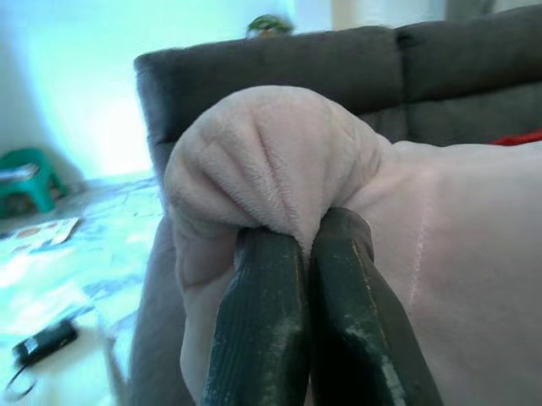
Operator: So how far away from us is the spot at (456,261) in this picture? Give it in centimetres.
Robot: 9.9 centimetres
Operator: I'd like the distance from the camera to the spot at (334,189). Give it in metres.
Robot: 0.094 metres
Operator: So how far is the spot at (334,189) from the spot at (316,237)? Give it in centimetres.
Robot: 2.1 centimetres
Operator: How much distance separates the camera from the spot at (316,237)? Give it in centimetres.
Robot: 7.8 centimetres
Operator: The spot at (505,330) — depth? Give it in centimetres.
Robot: 8.9 centimetres
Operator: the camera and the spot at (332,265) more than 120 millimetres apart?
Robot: no
